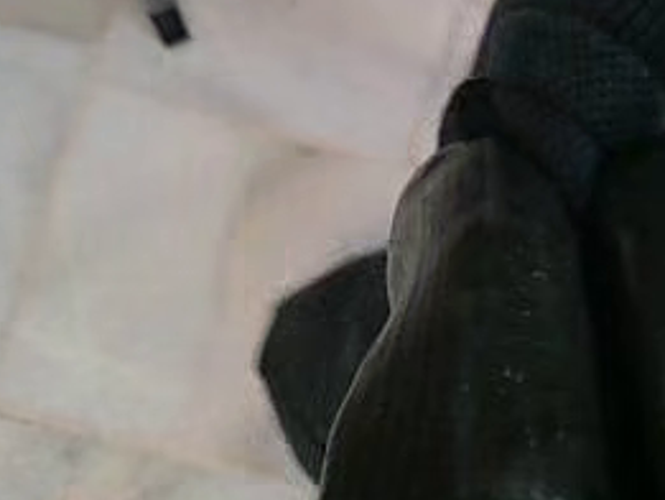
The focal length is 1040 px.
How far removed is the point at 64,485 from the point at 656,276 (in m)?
0.75

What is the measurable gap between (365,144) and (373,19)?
111 millimetres

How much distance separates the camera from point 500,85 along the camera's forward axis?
88 millimetres

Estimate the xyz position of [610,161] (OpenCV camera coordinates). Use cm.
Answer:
(2.2, -0.7, 7.9)

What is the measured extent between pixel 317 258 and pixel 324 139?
9.7 cm

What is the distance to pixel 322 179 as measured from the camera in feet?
2.65

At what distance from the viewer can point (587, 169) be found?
3.13 inches

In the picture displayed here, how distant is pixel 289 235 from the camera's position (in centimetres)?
79.9

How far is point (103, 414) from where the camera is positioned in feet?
2.57

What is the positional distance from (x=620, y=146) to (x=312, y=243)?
716 mm

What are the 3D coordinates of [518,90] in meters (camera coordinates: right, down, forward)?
(0.016, -0.013, 0.085)

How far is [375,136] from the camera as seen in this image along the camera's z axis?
81.2cm

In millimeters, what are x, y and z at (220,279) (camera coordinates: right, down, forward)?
(-81, 19, 797)

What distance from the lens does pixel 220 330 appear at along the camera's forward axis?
787 millimetres

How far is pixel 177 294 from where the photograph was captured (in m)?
0.80

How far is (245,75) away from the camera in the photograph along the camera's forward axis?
0.84 meters
